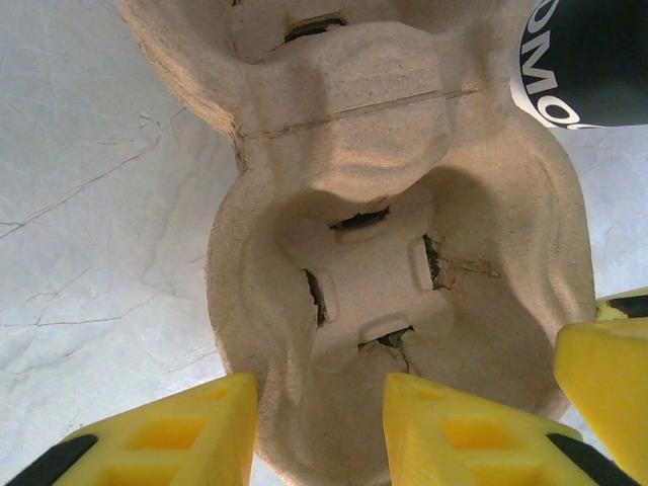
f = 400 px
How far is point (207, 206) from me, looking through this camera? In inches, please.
6.6
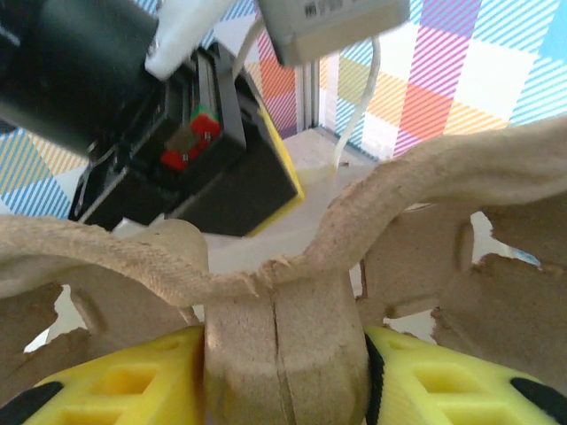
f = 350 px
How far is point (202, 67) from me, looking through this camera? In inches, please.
4.6
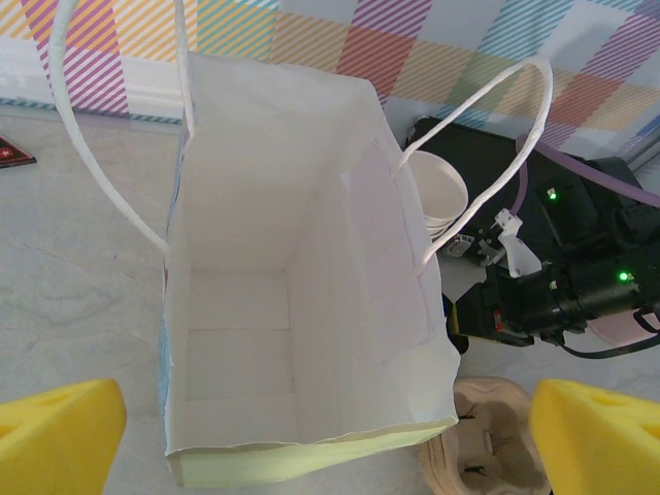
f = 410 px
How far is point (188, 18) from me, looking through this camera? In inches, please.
17.8
